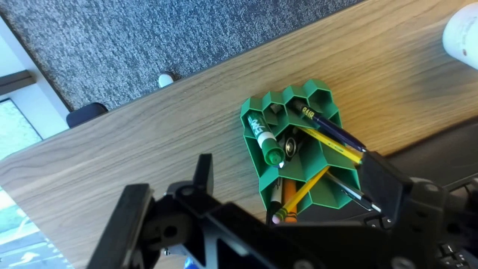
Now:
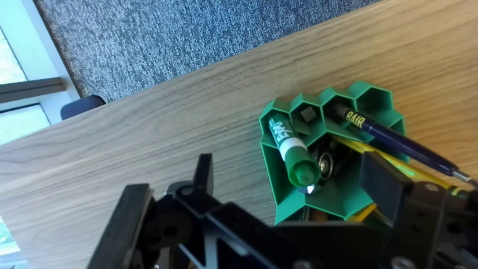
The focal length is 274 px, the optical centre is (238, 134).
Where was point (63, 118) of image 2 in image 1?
[71, 125]
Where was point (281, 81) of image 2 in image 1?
[254, 83]
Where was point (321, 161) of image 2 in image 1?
[287, 144]
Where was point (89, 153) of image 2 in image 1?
[100, 152]
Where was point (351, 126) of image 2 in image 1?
[306, 116]
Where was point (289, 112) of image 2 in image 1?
[262, 110]
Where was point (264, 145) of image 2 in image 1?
[246, 137]
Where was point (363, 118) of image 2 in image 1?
[313, 113]
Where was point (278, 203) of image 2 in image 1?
[260, 176]
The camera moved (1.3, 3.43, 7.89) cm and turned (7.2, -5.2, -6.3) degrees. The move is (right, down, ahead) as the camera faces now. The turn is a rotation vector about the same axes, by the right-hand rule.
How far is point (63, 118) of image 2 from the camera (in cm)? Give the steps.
In image 1: (71, 125)
Lens distortion: small
Corrected for the turn = (71, 125) rotated by (-7.2, 5.2, 6.3) degrees = (103, 143)
Disparity in x = 103 − 63 = 40 px
Pixels from centre = 103 − 238 = -135 px
Depth = (focal length × move right − pixels from centre × move ahead) / disparity = (274 × 1.3 − (-135) × 7.89) / 40 = (356.2 − (-1065.15)) / 40 = 1421.35 / 40 = 35.5 cm
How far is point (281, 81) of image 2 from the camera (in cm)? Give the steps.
In image 1: (254, 83)
Lens distortion: small
Corrected for the turn = (254, 83) rotated by (-7.2, 5.2, 6.3) degrees = (282, 121)
Disparity in y = 121 − 81 = 40 px
Pixels from centre = 121 − 134 = -13 px
Depth = (focal length × move down − pixels from centre × move ahead) / disparity = (274 × 3.43 − (-13) × 7.89) / 40 = (939.82 − (-102.57)) / 40 = 1042.39 / 40 = 26.1 cm
